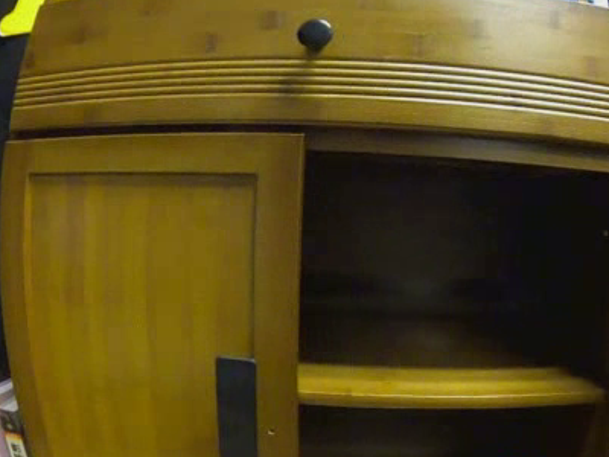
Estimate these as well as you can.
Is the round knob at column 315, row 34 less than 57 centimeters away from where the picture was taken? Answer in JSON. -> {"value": true}
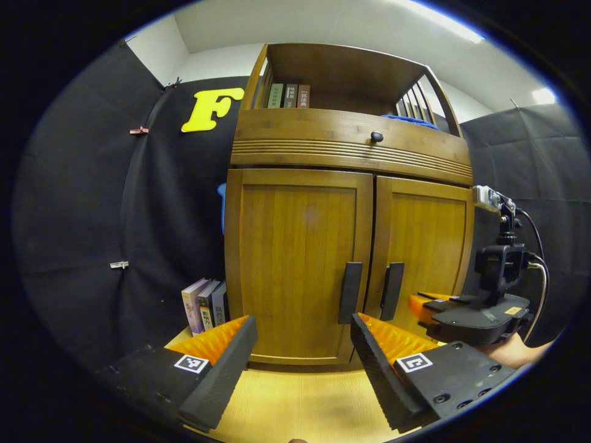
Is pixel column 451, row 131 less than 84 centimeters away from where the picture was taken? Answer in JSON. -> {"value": true}
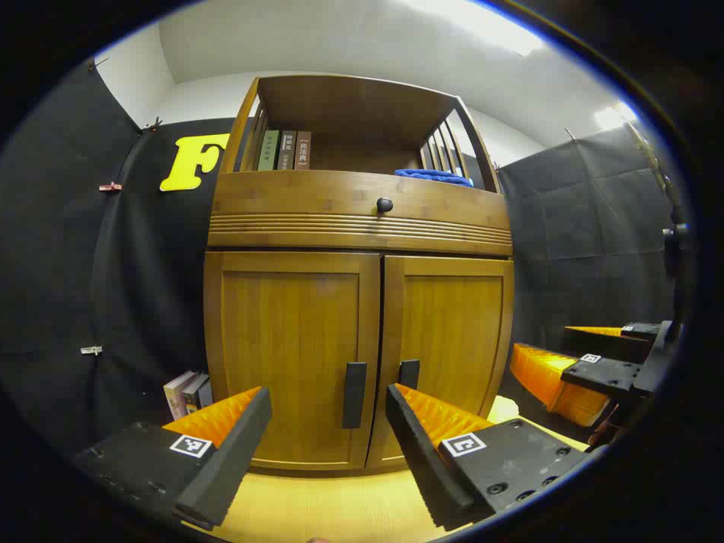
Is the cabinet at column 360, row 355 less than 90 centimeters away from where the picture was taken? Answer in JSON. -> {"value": true}
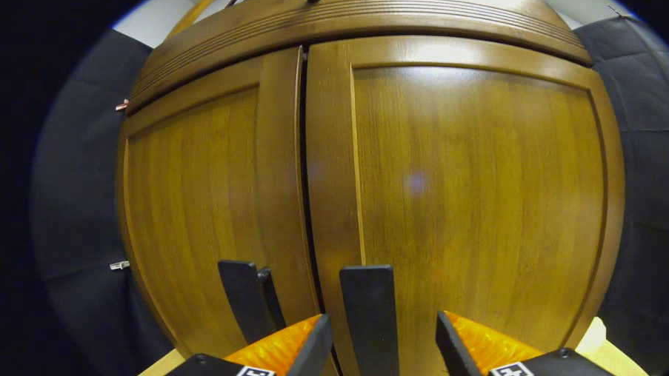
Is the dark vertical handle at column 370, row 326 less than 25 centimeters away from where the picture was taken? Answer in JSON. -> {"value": true}
